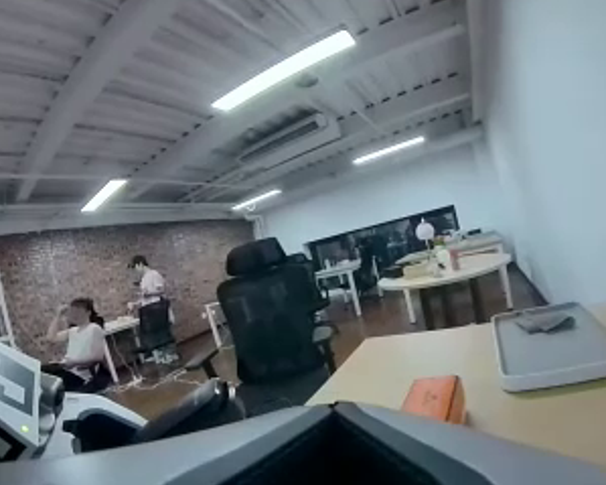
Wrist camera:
Estimate the camera's range to the spot at (191, 84). Report lengths in cm. Tell me briefly.
Looks like 281 centimeters.
If I'm looking through this camera, how far away is the spot at (444, 13), in cm? Answer in a sentence.
Its depth is about 218 centimeters.
How far from the camera would you say the spot at (382, 201) is, in cm? Tell me briefly.
Roughly 448 centimeters.
When you look at this picture and think about how far things are from the camera, which would you say is nearer, the spot at (412, 327) or the spot at (335, 254)? Answer in a sentence.
That would be the spot at (412, 327).
Tell me the distance between the camera and the spot at (406, 1). Report lengths in cm. Tell me briefly.
About 219 centimeters.
What's the z-distance of the spot at (169, 116) from the camera, in cm? Tell me briefly.
327 centimeters from the camera.
For the log: distance between the spot at (382, 201) and the spot at (412, 327), in cm? Tell me briefly.
Just about 216 centimeters.
